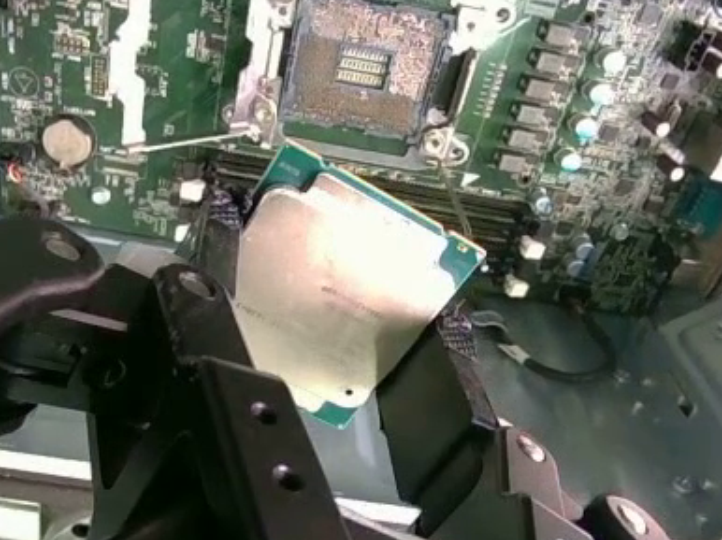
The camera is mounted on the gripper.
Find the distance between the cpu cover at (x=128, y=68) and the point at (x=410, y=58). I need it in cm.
11.1cm

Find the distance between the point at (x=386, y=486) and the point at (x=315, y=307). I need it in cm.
10.8cm

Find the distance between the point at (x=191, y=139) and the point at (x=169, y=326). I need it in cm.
21.9cm

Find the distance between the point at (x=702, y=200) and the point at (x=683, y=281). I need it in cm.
3.5cm

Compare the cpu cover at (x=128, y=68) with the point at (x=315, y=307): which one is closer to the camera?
the point at (x=315, y=307)

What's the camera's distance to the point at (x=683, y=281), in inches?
13.1in

